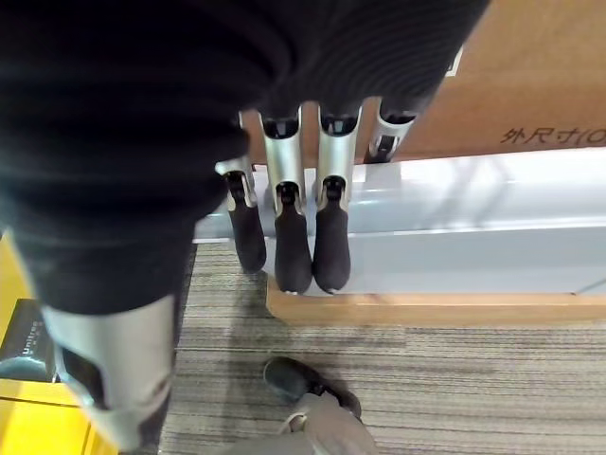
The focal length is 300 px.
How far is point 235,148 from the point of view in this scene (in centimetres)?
7.0

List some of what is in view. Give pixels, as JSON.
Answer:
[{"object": "plastic box", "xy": [445, 227]}]

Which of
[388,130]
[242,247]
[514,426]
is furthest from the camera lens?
[514,426]

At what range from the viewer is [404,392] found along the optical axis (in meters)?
0.542

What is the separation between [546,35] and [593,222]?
92 mm

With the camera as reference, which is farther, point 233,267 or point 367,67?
point 233,267

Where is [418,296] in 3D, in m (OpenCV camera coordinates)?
(0.172, 0.071, 0.396)

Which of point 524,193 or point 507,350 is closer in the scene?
point 524,193

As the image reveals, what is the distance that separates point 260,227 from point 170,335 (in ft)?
0.221

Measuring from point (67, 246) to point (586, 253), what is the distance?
0.277 meters

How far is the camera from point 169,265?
6.8 cm

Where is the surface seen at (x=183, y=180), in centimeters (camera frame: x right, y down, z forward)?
(-2.1, -1.3, 6.1)

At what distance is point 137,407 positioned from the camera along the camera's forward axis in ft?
0.267

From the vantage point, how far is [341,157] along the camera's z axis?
121mm

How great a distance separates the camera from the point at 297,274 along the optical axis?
122 mm

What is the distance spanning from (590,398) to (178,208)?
736 mm

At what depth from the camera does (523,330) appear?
547 millimetres

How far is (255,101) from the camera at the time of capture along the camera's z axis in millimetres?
65
